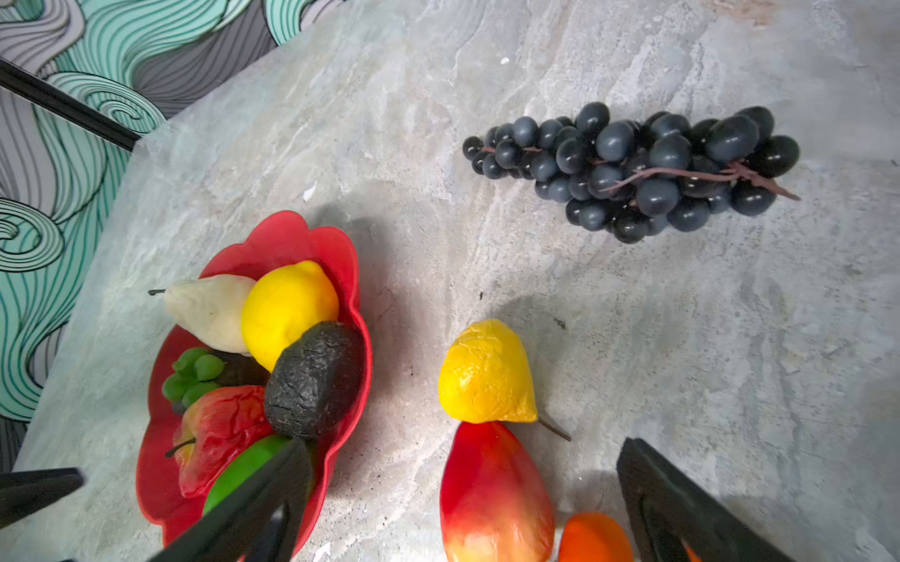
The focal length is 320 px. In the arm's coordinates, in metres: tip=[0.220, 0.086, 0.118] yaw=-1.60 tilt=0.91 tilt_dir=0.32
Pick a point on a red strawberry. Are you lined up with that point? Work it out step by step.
Red strawberry: pixel (491, 491)
Going straight down, the gripper lands at: (534, 431)
Error right in the image ≈ -0.013 m
Error up in the image ≈ -0.021 m
Image right, in the arm's axes = (cos(yaw), sin(yaw)) = (cos(-1.60), sin(-1.60)) = (-0.029, -1.000)
Image up, in the arm's axes = (-sin(yaw), cos(yaw)) = (1.000, -0.029)
Move = error right × image right + error up × image up = -0.013 × (-0.029, -1.000) + (-0.021) × (1.000, -0.029) = (-0.021, 0.014) m
Target = tip + move = (0.220, 0.086) + (-0.021, 0.014) = (0.199, 0.100) m
Length of the move = √((-0.021)² + 0.014²) = 0.025 m
Lined up (within 0.02 m)? 0.025 ≥ 0.02, so no
